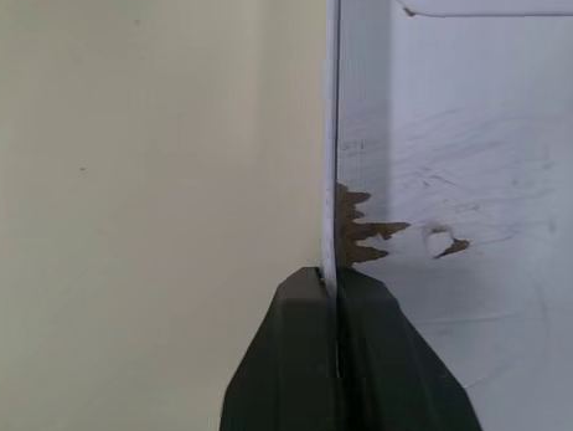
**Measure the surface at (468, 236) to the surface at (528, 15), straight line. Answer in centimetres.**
5.2cm

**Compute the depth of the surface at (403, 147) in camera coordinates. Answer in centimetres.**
10.8cm

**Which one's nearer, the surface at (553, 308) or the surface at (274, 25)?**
the surface at (553, 308)

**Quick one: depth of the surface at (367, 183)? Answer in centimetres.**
10.7cm

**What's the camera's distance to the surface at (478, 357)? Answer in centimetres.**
10.4cm

